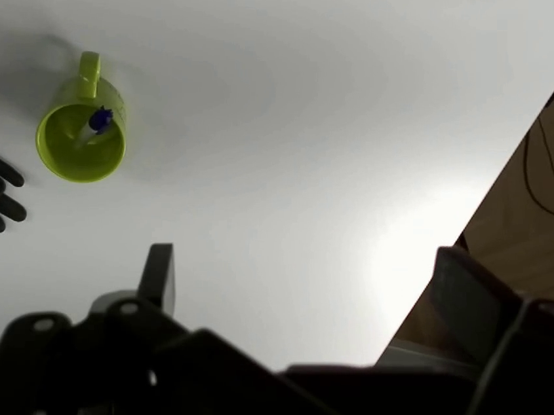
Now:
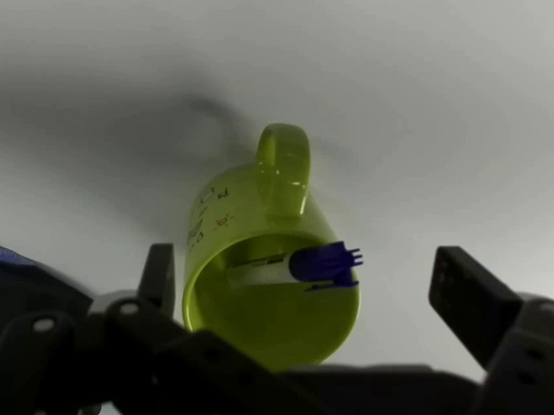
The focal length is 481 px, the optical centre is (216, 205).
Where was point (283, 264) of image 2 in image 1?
[87, 123]
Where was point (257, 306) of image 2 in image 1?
[87, 154]
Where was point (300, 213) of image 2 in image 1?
[94, 96]
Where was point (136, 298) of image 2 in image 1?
on the gripper
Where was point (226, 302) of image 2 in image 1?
[70, 153]
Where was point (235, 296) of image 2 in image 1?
[76, 150]
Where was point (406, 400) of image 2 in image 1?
on the gripper
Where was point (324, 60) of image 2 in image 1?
[118, 17]
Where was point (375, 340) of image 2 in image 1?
[169, 185]
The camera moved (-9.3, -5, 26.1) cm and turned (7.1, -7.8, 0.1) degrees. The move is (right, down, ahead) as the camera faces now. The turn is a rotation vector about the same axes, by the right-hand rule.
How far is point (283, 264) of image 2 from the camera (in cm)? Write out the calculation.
In image 1: (87, 123)
Lens distortion: small
With the camera's turn undone = (87, 123) rotated by (-7.1, 7.8, -0.1) degrees = (156, 185)
Parallax in x = 156 − 283 = -127 px
Pixels from centre = 156 − 216 = -60 px
Depth = (focal length × move right − pixels from centre × move ahead) / parallax = (481 × (-9.3) − (-60) × 26.1) / (-127) = (-4473.3 − (-1566)) / (-127) = -2907.3 / (-127) = 22.9 cm
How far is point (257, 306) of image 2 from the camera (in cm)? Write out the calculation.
In image 1: (87, 154)
Lens distortion: small
With the camera's turn undone = (87, 154) rotated by (-7.1, 7.8, -0.1) degrees = (156, 215)
Parallax in x = 156 − 257 = -101 px
Pixels from centre = 156 − 216 = -60 px
Depth = (focal length × move right − pixels from centre × move ahead) / parallax = (481 × (-9.3) − (-60) × 26.1) / (-101) = (-4473.3 − (-1566)) / (-101) = -2907.3 / (-101) = 28.8 cm
